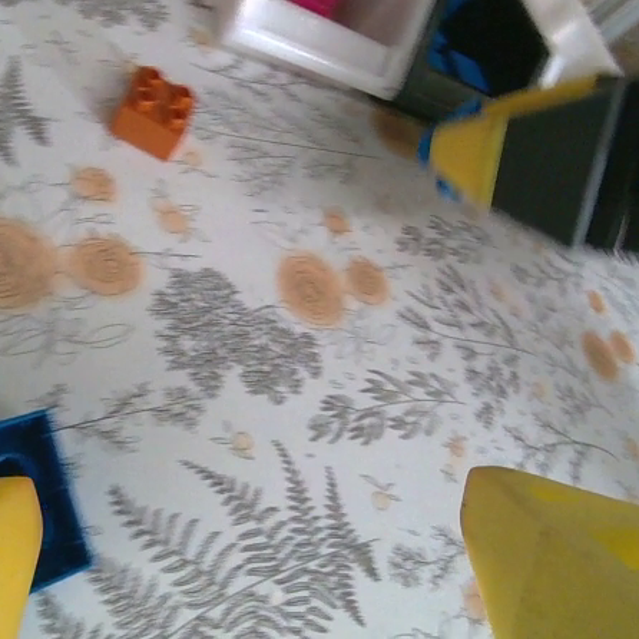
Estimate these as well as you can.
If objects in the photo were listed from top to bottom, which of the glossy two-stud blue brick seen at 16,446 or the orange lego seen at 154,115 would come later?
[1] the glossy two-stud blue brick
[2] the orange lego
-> 1
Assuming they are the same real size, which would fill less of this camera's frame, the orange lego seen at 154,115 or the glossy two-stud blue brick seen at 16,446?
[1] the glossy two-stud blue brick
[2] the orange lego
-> 2
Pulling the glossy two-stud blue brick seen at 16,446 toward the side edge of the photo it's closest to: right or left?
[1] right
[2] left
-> 2
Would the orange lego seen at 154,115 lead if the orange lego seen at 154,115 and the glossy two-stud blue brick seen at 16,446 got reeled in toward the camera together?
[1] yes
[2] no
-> 2
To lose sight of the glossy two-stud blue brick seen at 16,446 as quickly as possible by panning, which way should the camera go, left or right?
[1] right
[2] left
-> 1
